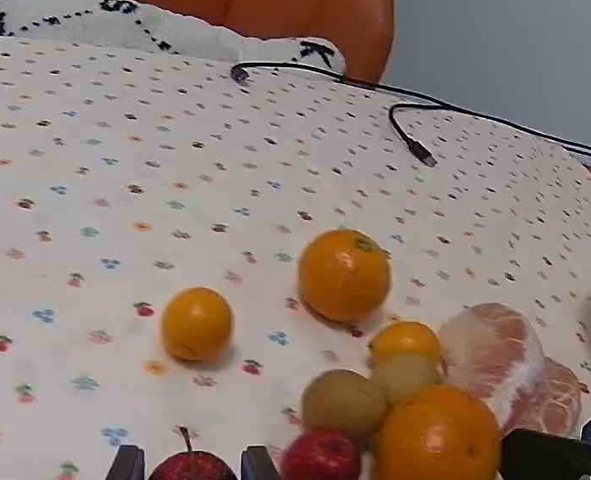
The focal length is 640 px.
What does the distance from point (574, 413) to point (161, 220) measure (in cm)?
19.8

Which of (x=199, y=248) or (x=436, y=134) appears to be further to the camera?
(x=436, y=134)

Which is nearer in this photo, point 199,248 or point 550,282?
point 199,248

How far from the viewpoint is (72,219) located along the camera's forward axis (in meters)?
0.261

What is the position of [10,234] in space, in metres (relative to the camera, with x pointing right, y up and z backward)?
(-0.115, 0.004, -0.238)

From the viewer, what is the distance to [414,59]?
67.59 inches

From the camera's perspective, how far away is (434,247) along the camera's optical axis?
13.86 inches

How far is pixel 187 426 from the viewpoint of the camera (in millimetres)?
191

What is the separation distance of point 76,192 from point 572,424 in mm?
239

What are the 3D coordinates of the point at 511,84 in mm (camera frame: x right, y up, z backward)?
(507, 365, -1384)

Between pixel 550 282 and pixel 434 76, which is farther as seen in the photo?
pixel 434 76

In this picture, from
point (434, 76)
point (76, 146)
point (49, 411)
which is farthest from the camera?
point (434, 76)

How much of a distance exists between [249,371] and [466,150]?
378 millimetres

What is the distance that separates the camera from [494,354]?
0.243 meters

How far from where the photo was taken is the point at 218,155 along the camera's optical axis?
358 mm

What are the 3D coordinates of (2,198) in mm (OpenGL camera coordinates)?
(-127, 21, -257)

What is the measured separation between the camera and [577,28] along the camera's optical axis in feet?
3.957

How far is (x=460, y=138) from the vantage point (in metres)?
0.562

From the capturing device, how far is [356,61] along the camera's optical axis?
33.93 inches

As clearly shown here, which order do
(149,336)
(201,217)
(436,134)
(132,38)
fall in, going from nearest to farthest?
(149,336) < (201,217) < (436,134) < (132,38)

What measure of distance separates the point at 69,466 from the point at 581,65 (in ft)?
4.303

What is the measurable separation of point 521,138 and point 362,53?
11.71 inches

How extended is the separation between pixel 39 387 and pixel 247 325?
0.087 m
